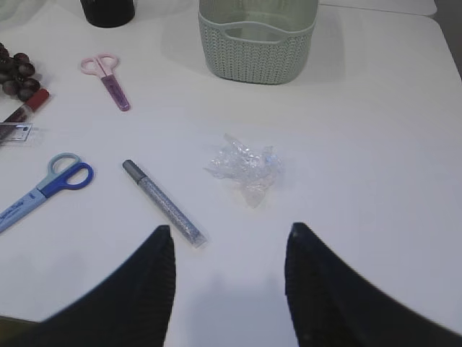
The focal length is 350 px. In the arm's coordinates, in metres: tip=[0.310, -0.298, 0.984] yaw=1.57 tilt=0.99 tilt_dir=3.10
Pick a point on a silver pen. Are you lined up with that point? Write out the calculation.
Silver pen: at (185, 225)
Spot straight below the gripper: (210, 326)
Offset right in the picture ~ -0.026 m
Offset up in the picture ~ 0.091 m
Picture right, in the arm's axes = (cos(yaw), sin(yaw)) = (cos(1.57), sin(1.57)) = (0.001, 1.000)
Picture up, in the arm's axes = (-sin(yaw), cos(yaw)) = (-1.000, 0.001)
Move = offset right * picture right + offset up * picture up = -0.026 * (0.001, 1.000) + 0.091 * (-1.000, 0.001) = (-0.091, -0.026) m
Goal = tip + move = (0.310, -0.298) + (-0.091, -0.026) = (0.219, -0.324) m
Distance to move = sqrt((-0.091)**2 + (-0.026)**2) = 0.095 m
Lined up (within 0.02 m)? 0.095 >= 0.02, so no
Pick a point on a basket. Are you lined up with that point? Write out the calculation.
Basket: at (255, 40)
Spot straight below the gripper: (210, 326)
Offset right in the picture ~ 0.053 m
Offset up in the picture ~ 0.324 m
Picture right, in the arm's axes = (cos(yaw), sin(yaw)) = (cos(1.57), sin(1.57)) = (0.001, 1.000)
Picture up, in the arm's axes = (-sin(yaw), cos(yaw)) = (-1.000, 0.001)
Move = offset right * picture right + offset up * picture up = 0.053 * (0.001, 1.000) + 0.324 * (-1.000, 0.001) = (-0.324, 0.053) m
Goal = tip + move = (0.310, -0.298) + (-0.324, 0.053) = (-0.014, -0.245) m
Distance to move = sqrt((-0.324)**2 + 0.053**2) = 0.328 m
Lined up (within 0.02 m)? 0.328 >= 0.02, so no
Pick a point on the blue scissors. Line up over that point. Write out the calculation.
Blue scissors: at (55, 182)
Spot straight below the gripper: (210, 326)
Offset right in the picture ~ -0.168 m
Offset up in the picture ~ 0.145 m
Picture right, in the arm's axes = (cos(yaw), sin(yaw)) = (cos(1.57), sin(1.57)) = (0.001, 1.000)
Picture up, in the arm's axes = (-sin(yaw), cos(yaw)) = (-1.000, 0.001)
Move = offset right * picture right + offset up * picture up = -0.168 * (0.001, 1.000) + 0.145 * (-1.000, 0.001) = (-0.145, -0.168) m
Goal = tip + move = (0.310, -0.298) + (-0.145, -0.168) = (0.165, -0.466) m
Distance to move = sqrt((-0.145)**2 + (-0.168)**2) = 0.222 m
Lined up before the move (within 0.02 m)? 0.222 >= 0.02, so no
